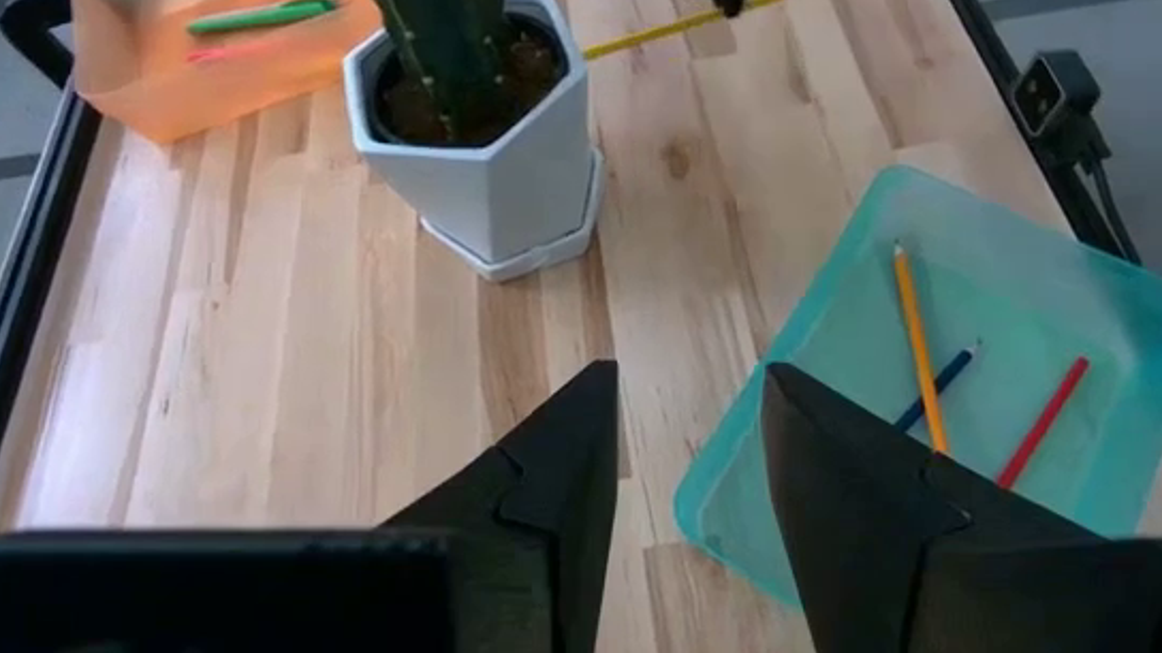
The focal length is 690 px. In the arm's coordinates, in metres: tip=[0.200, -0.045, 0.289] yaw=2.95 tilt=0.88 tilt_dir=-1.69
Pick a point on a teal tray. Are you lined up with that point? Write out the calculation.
Teal tray: pixel (1026, 291)
Spot straight below the gripper: (710, 597)
Error right in the picture ≈ 0.209 m
Error up in the picture ≈ 0.172 m
Picture right, in the arm's axes = (cos(yaw), sin(yaw)) = (cos(2.95), sin(2.95)) = (-0.982, 0.190)
Picture up, in the arm's axes = (-sin(yaw), cos(yaw)) = (-0.190, -0.982)
Move = error right * picture right + error up * picture up = 0.209 * (-0.982, 0.190) + 0.172 * (-0.190, -0.982) = (-0.238, -0.129) m
New position = tip + move = (0.200, -0.045) + (-0.238, -0.129) = (-0.038, -0.174) m
Length of the move = sqrt((-0.238)^2 + (-0.129)^2) = 0.271 m
Lined up (within 0.02 m)? 0.271 >= 0.02, so no
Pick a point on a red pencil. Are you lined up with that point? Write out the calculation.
Red pencil: pixel (1030, 442)
Spot straight below the gripper: (710, 597)
Error right in the picture ≈ 0.190 m
Error up in the picture ≈ 0.079 m
Picture right, in the arm's axes = (cos(yaw), sin(yaw)) = (cos(2.95), sin(2.95)) = (-0.982, 0.190)
Picture up, in the arm's axes = (-sin(yaw), cos(yaw)) = (-0.190, -0.982)
Move = error right * picture right + error up * picture up = 0.190 * (-0.982, 0.190) + 0.079 * (-0.190, -0.982) = (-0.202, -0.041) m
New position = tip + move = (0.200, -0.045) + (-0.202, -0.041) = (-0.002, -0.086) m
Length of the move = sqrt((-0.202)^2 + (-0.041)^2) = 0.206 m
Lined up (within 0.02 m)? 0.206 >= 0.02, so no
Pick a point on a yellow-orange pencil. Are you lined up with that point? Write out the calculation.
Yellow-orange pencil: pixel (902, 259)
Spot straight below the gripper: (710, 597)
Error right in the picture ≈ 0.139 m
Error up in the picture ≈ 0.203 m
Picture right, in the arm's axes = (cos(yaw), sin(yaw)) = (cos(2.95), sin(2.95)) = (-0.982, 0.190)
Picture up, in the arm's axes = (-sin(yaw), cos(yaw)) = (-0.190, -0.982)
Move = error right * picture right + error up * picture up = 0.139 * (-0.982, 0.190) + 0.203 * (-0.190, -0.982) = (-0.175, -0.173) m
New position = tip + move = (0.200, -0.045) + (-0.175, -0.173) = (0.025, -0.218) m
Length of the move = sqrt((-0.175)^2 + (-0.173)^2) = 0.246 m
Lined up (within 0.02 m)? 0.246 >= 0.02, so no
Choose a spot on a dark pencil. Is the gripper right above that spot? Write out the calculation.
Dark pencil: pixel (960, 363)
Spot straight below the gripper: (710, 597)
Error right in the picture ≈ 0.161 m
Error up in the picture ≈ 0.128 m
Picture right, in the arm's axes = (cos(yaw), sin(yaw)) = (cos(2.95), sin(2.95)) = (-0.982, 0.190)
Picture up, in the arm's axes = (-sin(yaw), cos(yaw)) = (-0.190, -0.982)
Move = error right * picture right + error up * picture up = 0.161 * (-0.982, 0.190) + 0.128 * (-0.190, -0.982) = (-0.182, -0.095) m
New position = tip + move = (0.200, -0.045) + (-0.182, -0.095) = (0.018, -0.140) m
Length of the move = sqrt((-0.182)^2 + (-0.095)^2) = 0.205 m
Lined up (within 0.02 m)? 0.205 >= 0.02, so no
